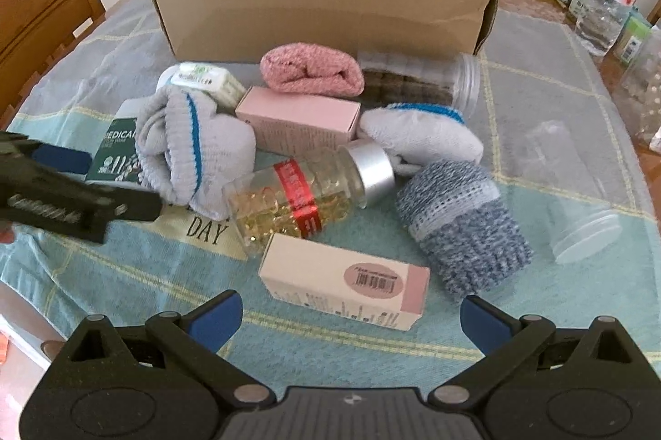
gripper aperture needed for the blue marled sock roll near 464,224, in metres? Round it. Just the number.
0.05
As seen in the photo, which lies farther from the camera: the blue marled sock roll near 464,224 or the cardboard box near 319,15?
cardboard box
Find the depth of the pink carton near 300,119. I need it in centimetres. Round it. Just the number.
20
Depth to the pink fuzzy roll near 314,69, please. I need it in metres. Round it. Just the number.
0.19
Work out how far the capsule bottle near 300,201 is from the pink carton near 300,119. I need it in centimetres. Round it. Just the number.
6
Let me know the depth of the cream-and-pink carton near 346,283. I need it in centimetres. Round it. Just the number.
15
